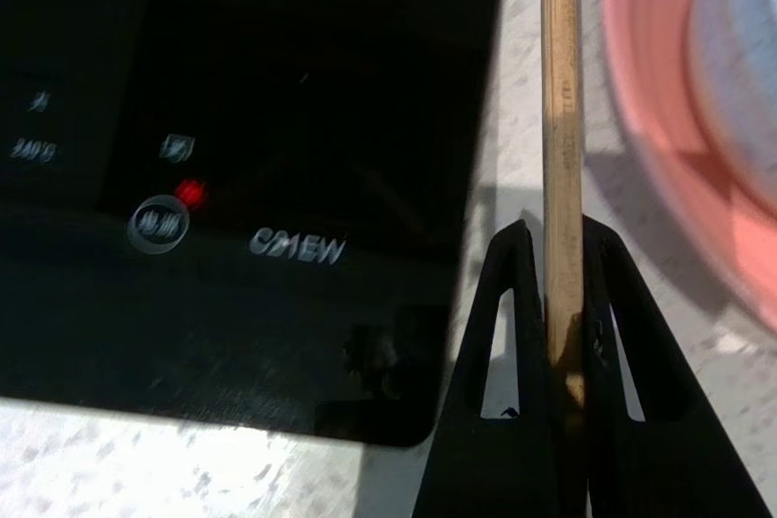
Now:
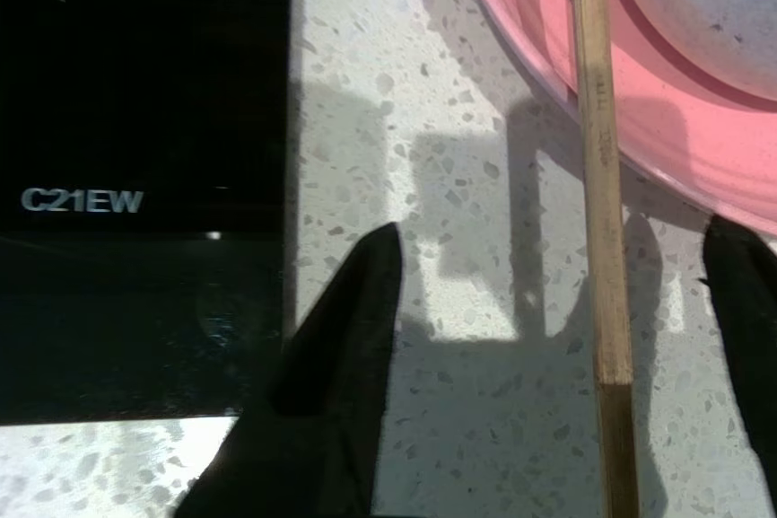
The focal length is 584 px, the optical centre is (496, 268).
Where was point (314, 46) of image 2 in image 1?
[496, 132]
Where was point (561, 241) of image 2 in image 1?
[689, 327]
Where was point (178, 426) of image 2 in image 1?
[346, 446]
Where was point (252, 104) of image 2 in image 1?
[442, 178]
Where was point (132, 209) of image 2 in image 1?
[332, 259]
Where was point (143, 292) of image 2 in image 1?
[335, 327]
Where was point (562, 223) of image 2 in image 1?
[691, 311]
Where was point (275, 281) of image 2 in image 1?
[443, 332]
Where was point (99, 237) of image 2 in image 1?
[307, 276]
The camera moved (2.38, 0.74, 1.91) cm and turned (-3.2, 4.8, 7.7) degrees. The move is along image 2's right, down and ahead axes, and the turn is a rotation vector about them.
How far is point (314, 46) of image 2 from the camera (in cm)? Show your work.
Same point in image 1: (496, 132)
Lens distortion: small
Corrected for the turn = (496, 132) rotated by (3.2, -4.8, -7.7) degrees = (426, 101)
Parallax in x = 426 - 314 = 112 px
Pixels from centre = 426 - 496 = -70 px
Depth = (focal length · move right - pixels from centre · move ahead) / parallax = (584 · 2.38 - (-70) · 1.91) / 112 = (1389.92 - (-133.7)) / 112 = 1523.62 / 112 = 13.6 cm
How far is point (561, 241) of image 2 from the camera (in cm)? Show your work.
Same point in image 1: (689, 327)
Lens distortion: small
Corrected for the turn = (689, 327) rotated by (3.2, -4.8, -7.7) degrees = (640, 271)
Parallax in x = 640 - 561 = 79 px
Pixels from centre = 640 - 496 = 144 px
Depth = (focal length · move right - pixels from centre · move ahead) / parallax = (584 · 2.38 - 144 · 1.91) / 79 = (1389.92 - 275.04) / 79 = 1114.88 / 79 = 14.1 cm
